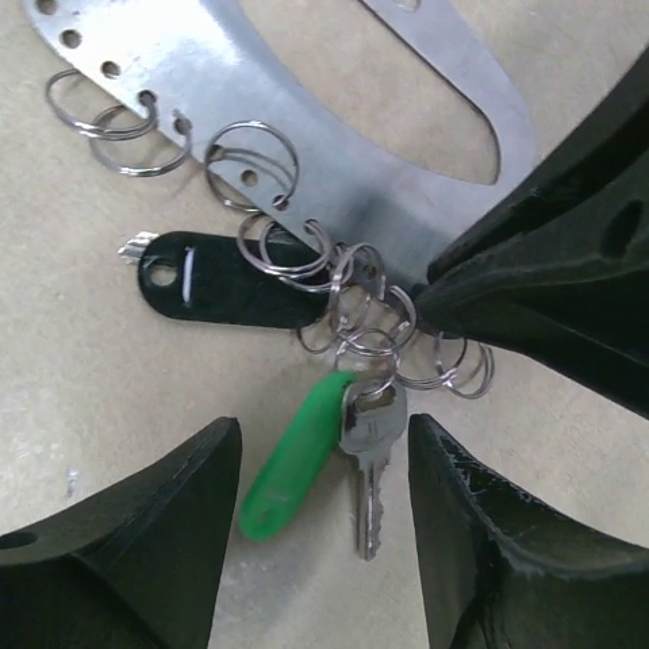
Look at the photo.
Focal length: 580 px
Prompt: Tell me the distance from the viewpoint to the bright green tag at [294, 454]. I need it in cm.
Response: ~14.8 cm.

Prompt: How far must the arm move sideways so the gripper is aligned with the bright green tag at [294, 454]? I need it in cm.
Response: 0.8 cm left.

